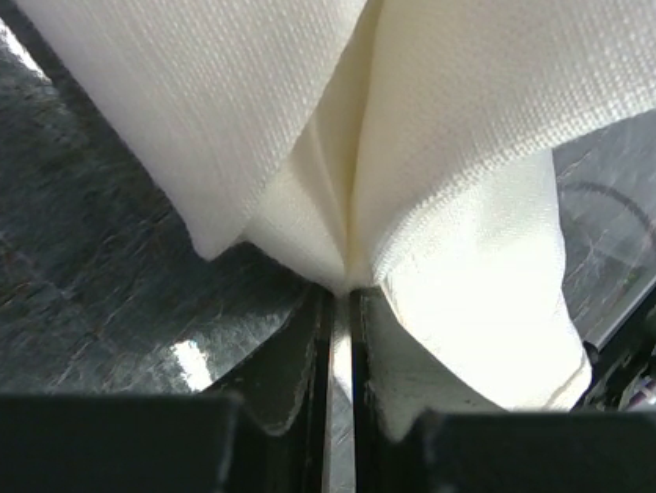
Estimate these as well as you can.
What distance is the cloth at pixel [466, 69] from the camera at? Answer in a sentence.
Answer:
From where the picture was taken, the cloth at pixel [466, 69] is about 0.101 m away.
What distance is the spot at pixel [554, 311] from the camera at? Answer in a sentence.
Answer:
From where the picture was taken, the spot at pixel [554, 311] is about 0.222 m away.
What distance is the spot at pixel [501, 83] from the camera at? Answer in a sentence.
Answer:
From where the picture was taken, the spot at pixel [501, 83] is about 0.097 m away.
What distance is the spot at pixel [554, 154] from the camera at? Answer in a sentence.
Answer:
From where the picture was taken, the spot at pixel [554, 154] is about 0.211 m away.
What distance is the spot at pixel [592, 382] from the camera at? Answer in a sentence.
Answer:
From where the picture was taken, the spot at pixel [592, 382] is about 0.353 m away.
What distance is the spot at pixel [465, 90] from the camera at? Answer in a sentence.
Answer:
From where the picture was taken, the spot at pixel [465, 90] is about 0.102 m away.
